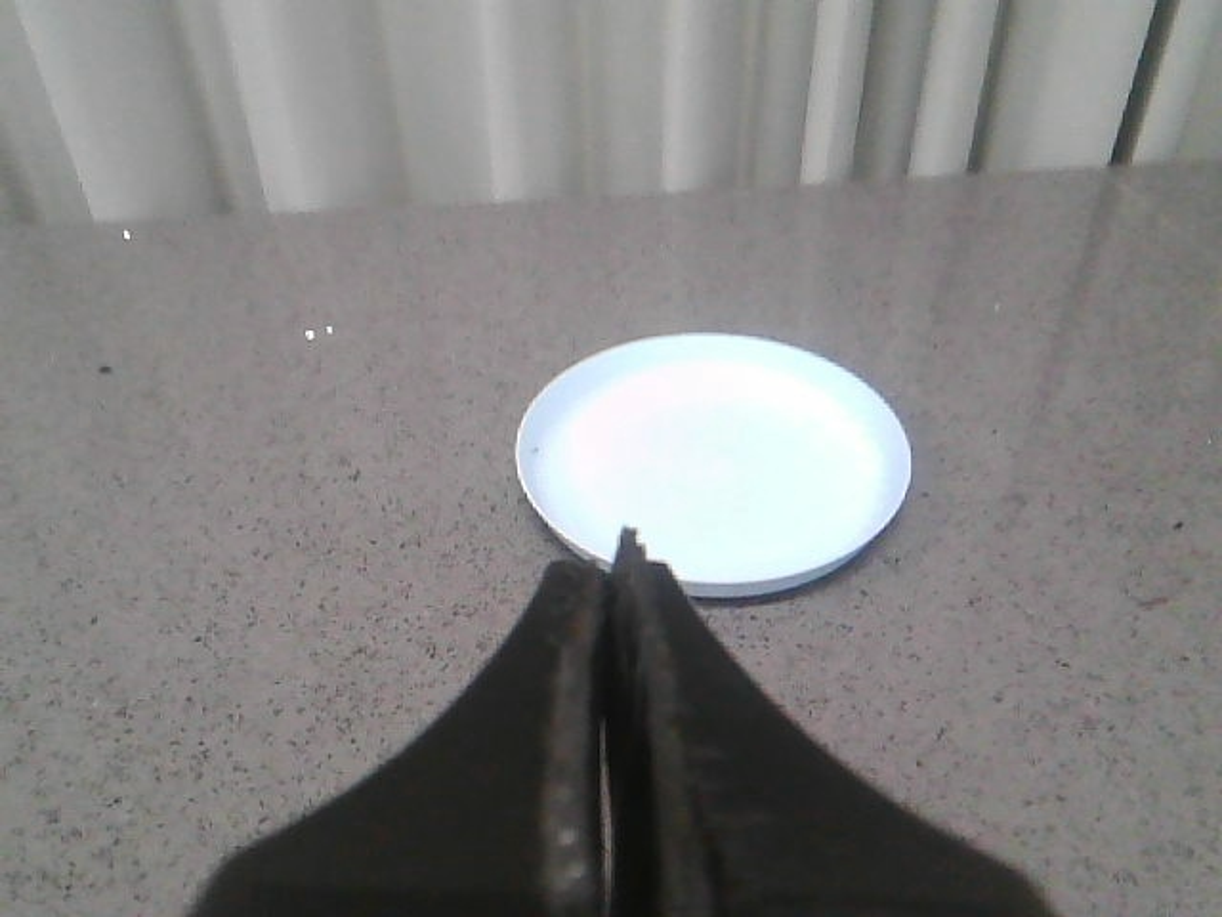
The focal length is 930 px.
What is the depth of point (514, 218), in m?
0.69
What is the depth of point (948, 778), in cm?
32.5
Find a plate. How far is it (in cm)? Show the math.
Pixel: (753, 463)
Opposite edges: (518, 466), (909, 466)
Apparent size = 909 - 518 = 391 px
Physical size: about 18.0 cm
Depth = focal length * physical size / apparent size = 930 * 18.0 / 391 = 42.8 cm
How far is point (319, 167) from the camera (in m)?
0.70
